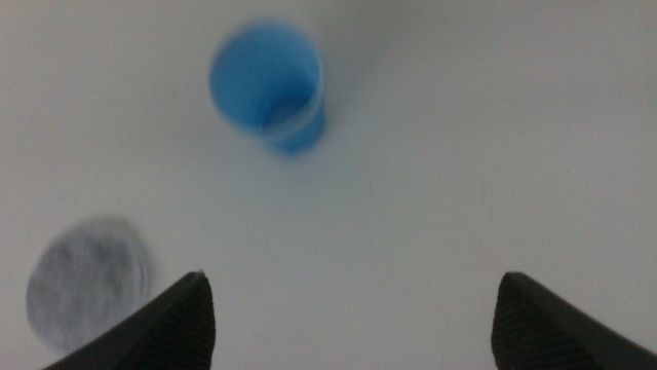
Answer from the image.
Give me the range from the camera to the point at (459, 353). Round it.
Somewhere near 30 cm.
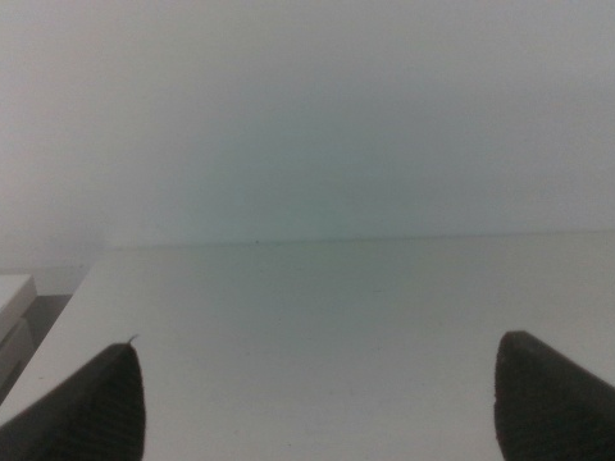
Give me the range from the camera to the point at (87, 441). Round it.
Somewhere near 9 cm.
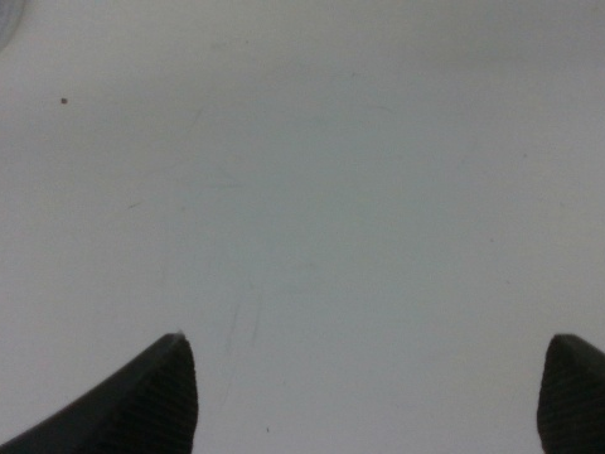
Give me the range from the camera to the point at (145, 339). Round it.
Somewhere near 28 cm.
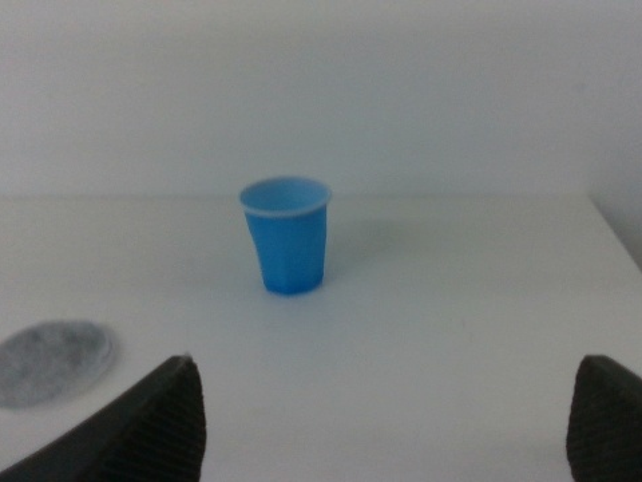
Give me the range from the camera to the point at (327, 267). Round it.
Somewhere near 52 cm.
